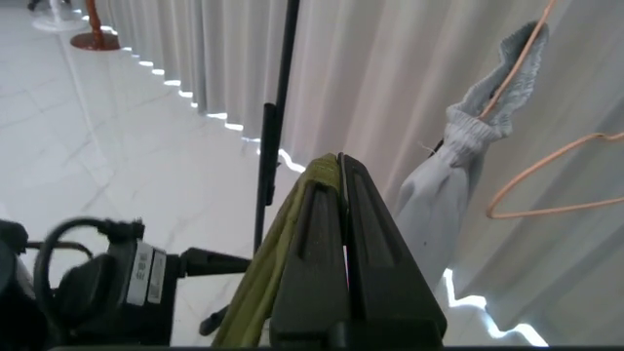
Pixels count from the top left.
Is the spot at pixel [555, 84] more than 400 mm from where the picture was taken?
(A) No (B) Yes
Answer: B
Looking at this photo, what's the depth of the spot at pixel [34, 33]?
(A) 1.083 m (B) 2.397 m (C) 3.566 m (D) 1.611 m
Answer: B
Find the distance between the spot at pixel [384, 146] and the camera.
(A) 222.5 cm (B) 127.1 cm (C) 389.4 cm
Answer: B
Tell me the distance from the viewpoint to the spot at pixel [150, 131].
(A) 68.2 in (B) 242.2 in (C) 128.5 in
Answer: A
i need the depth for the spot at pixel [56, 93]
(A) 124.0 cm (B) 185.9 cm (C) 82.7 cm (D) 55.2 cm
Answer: B
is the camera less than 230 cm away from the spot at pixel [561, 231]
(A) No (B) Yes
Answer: B
